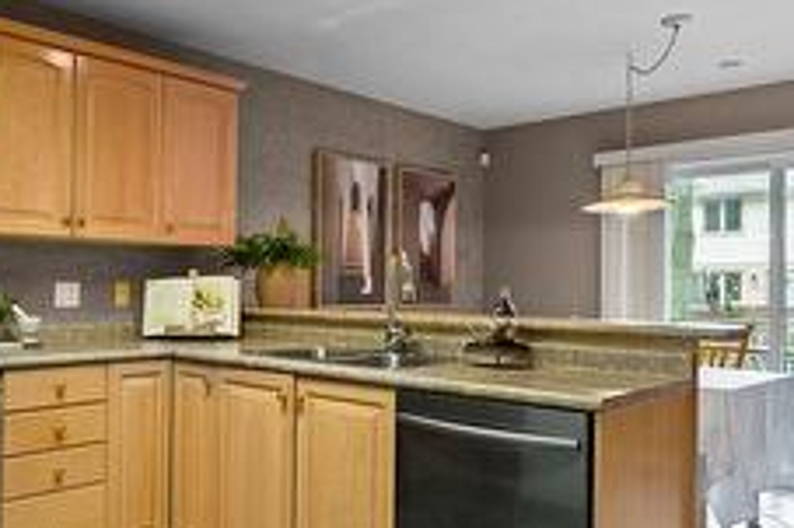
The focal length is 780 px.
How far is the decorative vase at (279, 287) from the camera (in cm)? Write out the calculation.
Opposite edges: (253, 287), (312, 287)
Real size ≈ 29.1 cm
Apparent size = 312 - 253 = 59 px
Depth = focal length · real size / apparent size = 780 · 29.1 / 59 = 384.7 cm
